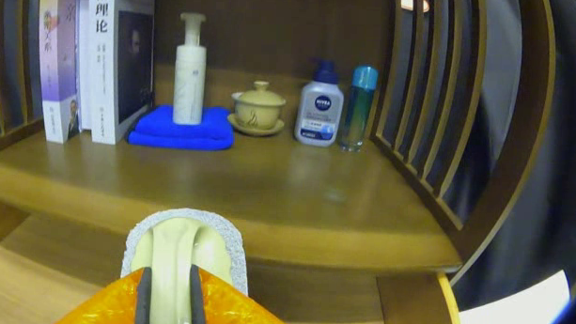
- Depth reading at the folded blue cloth at [181, 134]? No need to be exact.
- about 376 millimetres
- From this vantage point, how far off is the saucer at [256, 132]? No need to be exact.
- about 454 millimetres
- depth of the sponge at [182, 251]
No need to be exact.
- about 138 millimetres
